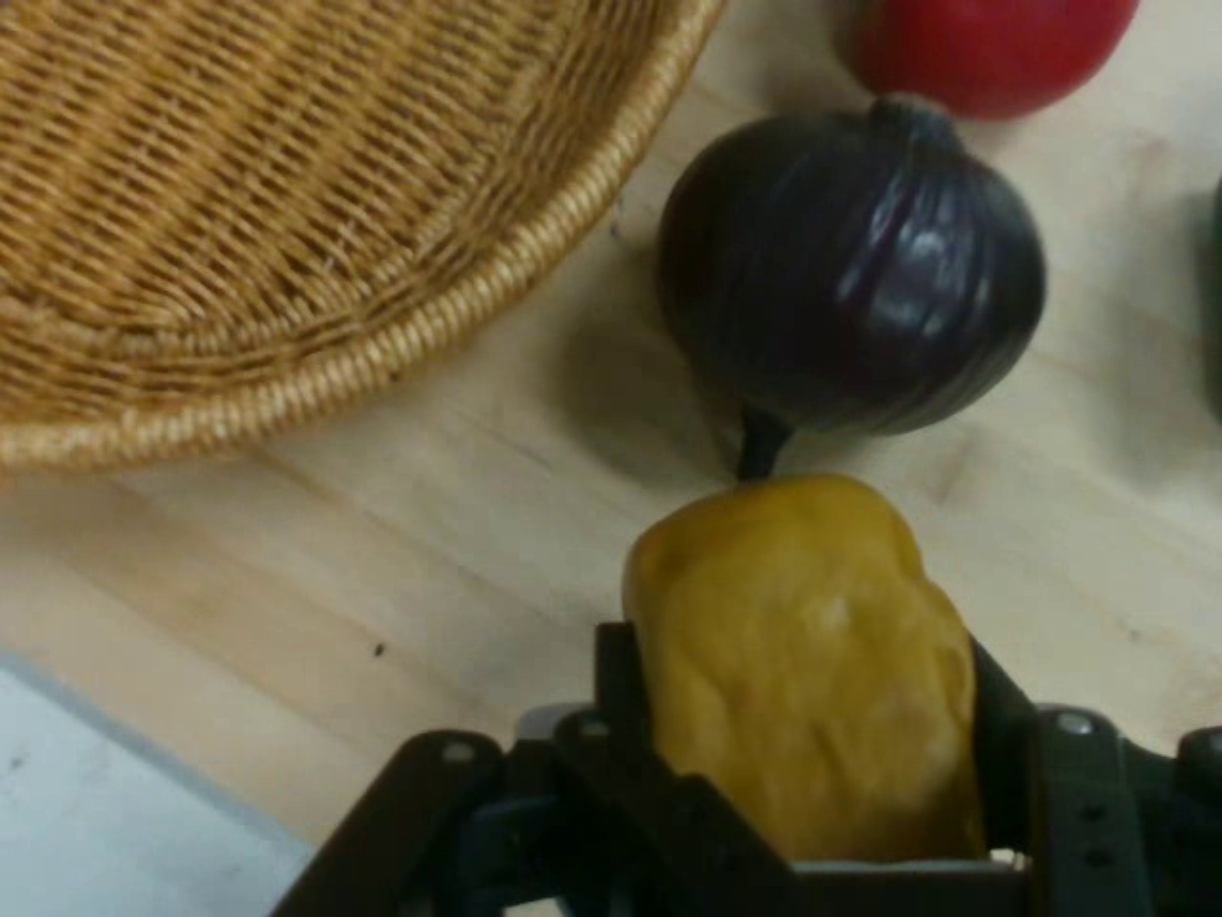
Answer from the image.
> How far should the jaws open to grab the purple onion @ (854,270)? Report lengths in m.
0.08 m.
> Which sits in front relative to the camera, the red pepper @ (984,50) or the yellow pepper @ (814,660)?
The yellow pepper.
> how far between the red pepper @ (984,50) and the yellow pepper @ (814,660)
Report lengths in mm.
179 mm.
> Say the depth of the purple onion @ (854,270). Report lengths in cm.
22 cm.
